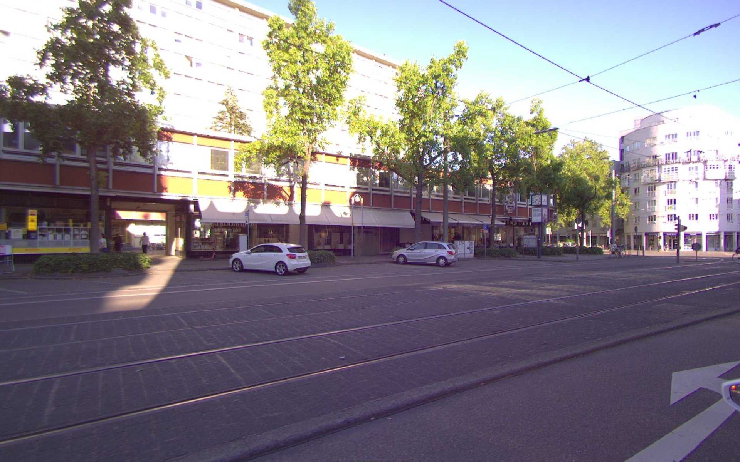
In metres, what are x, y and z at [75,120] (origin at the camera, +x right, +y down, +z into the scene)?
(-14.58, -5.35, 18.60)

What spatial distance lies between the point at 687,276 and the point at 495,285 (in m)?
8.91

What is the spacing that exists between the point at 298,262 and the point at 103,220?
13570 mm

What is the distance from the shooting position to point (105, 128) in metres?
19.4

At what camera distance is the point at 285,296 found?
9.20 m

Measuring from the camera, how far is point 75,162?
20.3m

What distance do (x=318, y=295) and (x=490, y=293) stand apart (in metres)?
4.31

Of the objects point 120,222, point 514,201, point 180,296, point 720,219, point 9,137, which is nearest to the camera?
point 180,296

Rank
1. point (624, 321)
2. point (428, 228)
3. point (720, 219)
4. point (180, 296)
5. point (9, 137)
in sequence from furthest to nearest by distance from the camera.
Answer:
point (720, 219) > point (428, 228) > point (9, 137) > point (180, 296) > point (624, 321)

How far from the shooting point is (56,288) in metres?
12.2

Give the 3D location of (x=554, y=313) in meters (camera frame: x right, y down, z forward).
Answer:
(3.45, 1.46, 7.21)

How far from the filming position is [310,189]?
2860 centimetres

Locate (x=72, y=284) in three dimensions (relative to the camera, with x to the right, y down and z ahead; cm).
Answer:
(-1030, 167, 1300)

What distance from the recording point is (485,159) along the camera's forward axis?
36.2 metres

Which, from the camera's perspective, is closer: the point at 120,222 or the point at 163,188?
the point at 163,188

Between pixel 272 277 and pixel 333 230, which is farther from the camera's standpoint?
pixel 333 230

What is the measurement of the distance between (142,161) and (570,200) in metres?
41.3

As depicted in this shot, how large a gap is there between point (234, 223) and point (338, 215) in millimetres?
7629

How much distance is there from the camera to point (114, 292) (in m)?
11.2

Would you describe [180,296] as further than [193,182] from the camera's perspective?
No

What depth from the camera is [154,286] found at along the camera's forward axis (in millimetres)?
12704

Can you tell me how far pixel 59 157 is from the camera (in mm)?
20078

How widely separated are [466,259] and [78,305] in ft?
78.8
